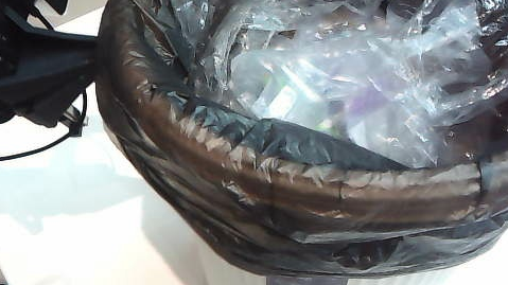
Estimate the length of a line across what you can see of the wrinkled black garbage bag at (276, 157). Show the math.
Physical span ≈ 21.1 cm
Opposite edges: (100, 69), (473, 256)
Span in the image = √((473 − 100)² + (256 − 69)²) = 417 px
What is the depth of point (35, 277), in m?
0.46
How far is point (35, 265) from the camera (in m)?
0.47
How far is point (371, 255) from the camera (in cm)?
21.0
